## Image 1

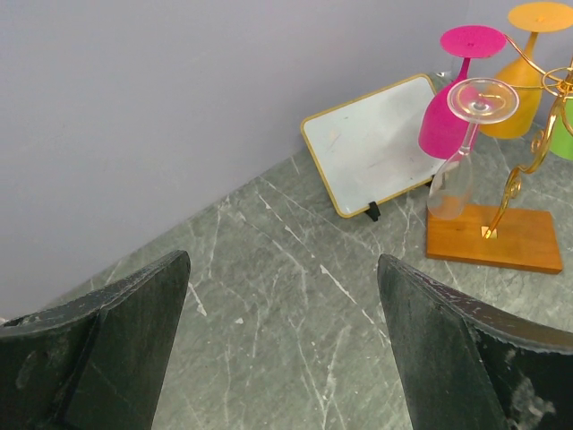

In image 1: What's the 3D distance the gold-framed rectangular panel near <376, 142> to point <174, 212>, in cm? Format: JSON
{"value_cm": 44}
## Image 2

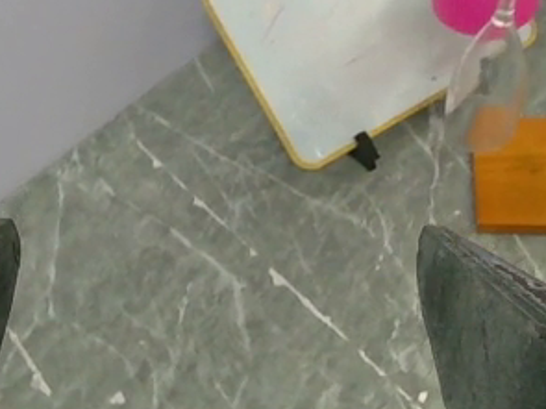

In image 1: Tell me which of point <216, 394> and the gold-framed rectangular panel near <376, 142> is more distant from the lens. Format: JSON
{"value": "gold-framed rectangular panel near <376, 142>"}
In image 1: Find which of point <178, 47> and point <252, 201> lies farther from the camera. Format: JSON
{"value": "point <252, 201>"}
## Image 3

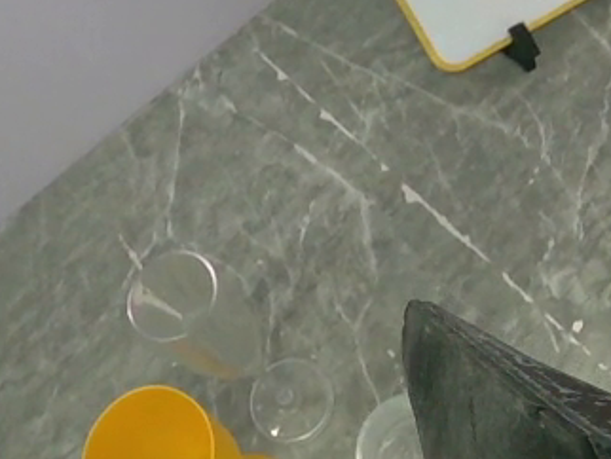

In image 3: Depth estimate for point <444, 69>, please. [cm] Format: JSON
{"value_cm": 64}
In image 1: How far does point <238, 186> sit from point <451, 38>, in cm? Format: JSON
{"value_cm": 51}
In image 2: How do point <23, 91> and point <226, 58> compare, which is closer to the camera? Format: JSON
{"value": "point <23, 91>"}
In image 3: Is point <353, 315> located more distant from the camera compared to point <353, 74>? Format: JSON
{"value": false}
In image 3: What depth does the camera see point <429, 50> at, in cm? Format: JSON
{"value_cm": 64}
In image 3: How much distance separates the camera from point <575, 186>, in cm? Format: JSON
{"value_cm": 59}
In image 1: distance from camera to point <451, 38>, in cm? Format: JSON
{"value_cm": 44}
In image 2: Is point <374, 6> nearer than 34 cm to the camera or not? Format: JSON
{"value": false}
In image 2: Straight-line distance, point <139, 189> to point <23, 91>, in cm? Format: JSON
{"value_cm": 16}
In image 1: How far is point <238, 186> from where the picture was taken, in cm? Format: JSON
{"value_cm": 80}
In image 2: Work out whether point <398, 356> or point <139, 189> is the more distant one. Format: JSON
{"value": "point <139, 189>"}
